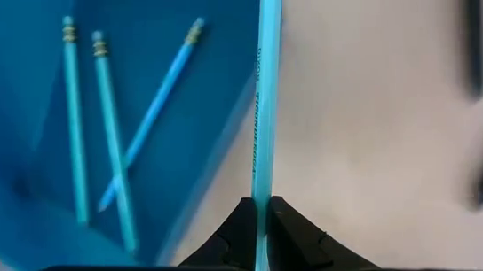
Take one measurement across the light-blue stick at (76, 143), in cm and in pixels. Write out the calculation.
Real size ≈ 18.2 cm
Endpoints: (67, 17), (83, 223)
Size in the image = √((83 - 67)² + (223 - 17)²) = 207 px
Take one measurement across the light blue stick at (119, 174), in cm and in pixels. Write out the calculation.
Real size ≈ 19.3 cm
Endpoints: (95, 32), (133, 252)
Size in the image = √((133 - 95)² + (252 - 32)²) = 223 px
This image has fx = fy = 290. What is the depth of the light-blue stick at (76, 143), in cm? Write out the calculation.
Depth = focal length · real size / size in the image = 290 · 18.2 / 207 = 25.5 cm
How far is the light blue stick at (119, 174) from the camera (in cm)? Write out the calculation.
Depth = focal length · real size / size in the image = 290 · 19.3 / 223 = 25.1 cm
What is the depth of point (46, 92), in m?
0.253
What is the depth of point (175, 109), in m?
0.225
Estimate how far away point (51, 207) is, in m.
0.283
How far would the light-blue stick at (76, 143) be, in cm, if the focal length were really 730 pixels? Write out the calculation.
Depth = focal length · real size / size in the image = 730 · 18.2 / 207 = 64.2 cm
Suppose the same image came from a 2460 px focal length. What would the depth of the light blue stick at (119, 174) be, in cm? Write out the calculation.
Depth = focal length · real size / size in the image = 2460 · 19.3 / 223 = 212.9 cm
